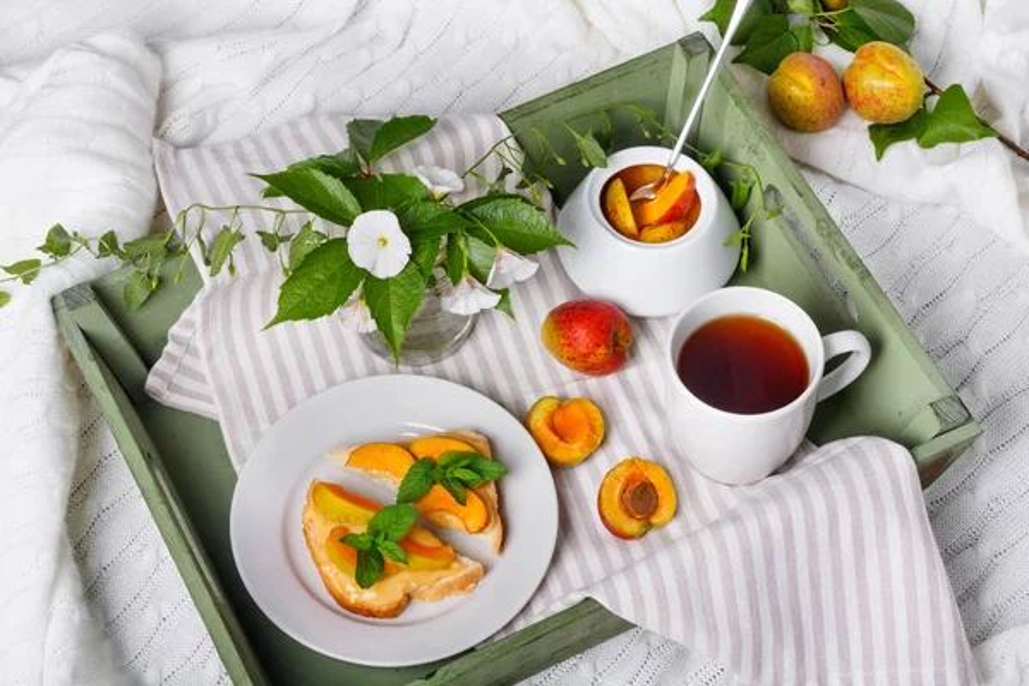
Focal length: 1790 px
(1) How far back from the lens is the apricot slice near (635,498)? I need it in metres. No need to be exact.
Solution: 1.08 metres.
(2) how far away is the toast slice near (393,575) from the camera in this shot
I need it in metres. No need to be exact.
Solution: 1.04 metres.
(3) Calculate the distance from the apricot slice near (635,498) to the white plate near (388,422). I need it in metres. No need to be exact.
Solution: 0.16 metres.
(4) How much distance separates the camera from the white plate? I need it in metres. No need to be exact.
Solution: 1.12 metres.
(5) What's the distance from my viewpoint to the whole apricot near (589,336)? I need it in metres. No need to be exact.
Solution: 1.11 metres.
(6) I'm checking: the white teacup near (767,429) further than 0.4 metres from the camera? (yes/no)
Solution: Yes.
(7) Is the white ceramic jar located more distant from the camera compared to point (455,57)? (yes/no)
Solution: No.
